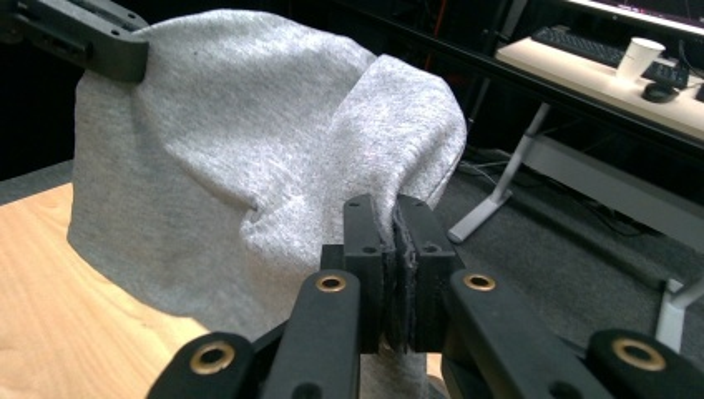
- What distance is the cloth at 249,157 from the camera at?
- 6.7 inches
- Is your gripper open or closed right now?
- Closed
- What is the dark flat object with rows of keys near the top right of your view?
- It is a computer keyboard.
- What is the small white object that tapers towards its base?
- A cup
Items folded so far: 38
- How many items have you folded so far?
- I have folded 38 items so far.
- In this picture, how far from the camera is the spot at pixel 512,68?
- 34.4 inches
